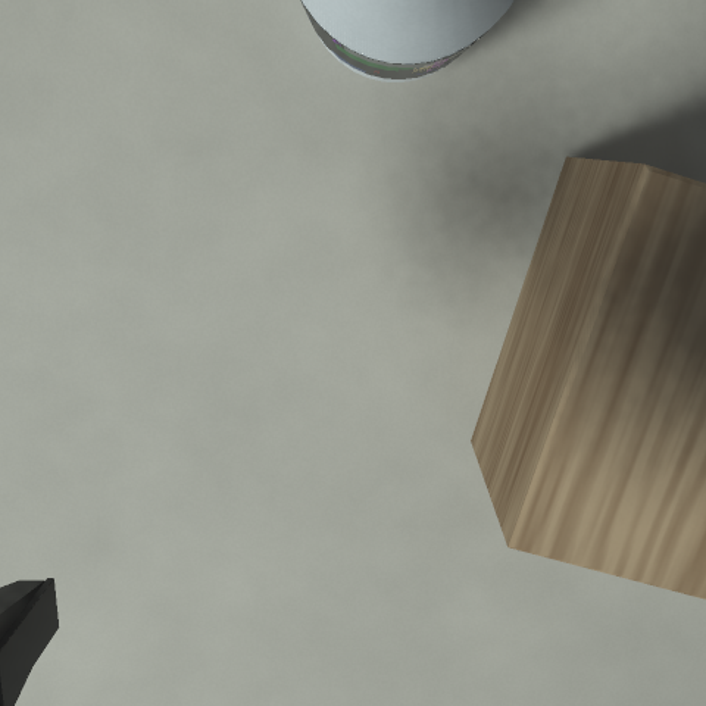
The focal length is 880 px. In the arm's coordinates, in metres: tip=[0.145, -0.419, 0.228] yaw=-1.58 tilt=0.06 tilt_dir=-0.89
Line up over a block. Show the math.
Block: at (652, 369)
Going straight down, the gripper lands at: (381, 376)
Gap right in the picture ≈ 0.058 m
Gap up in the picture ≈ 0.023 m
Picture right, in the arm's axes = (cos(yaw), sin(yaw)) = (cos(-1.58), sin(-1.58)) = (-0.009, -1.000)
Picture up, in the arm's axes = (-sin(yaw), cos(yaw)) = (1.000, -0.009)
Move = gap right × picture right + gap up × picture up = 0.058 × (-0.009, -1.000) + 0.023 × (1.000, -0.009) = (0.022, -0.058) m
Target = tip + move = (0.145, -0.419) + (0.022, -0.058) = (0.167, -0.477) m
Length of the move = √(0.022² + (-0.058)²) = 0.062 m
Already lined up (within 0.02 m)? 0.062 ≥ 0.02, so no
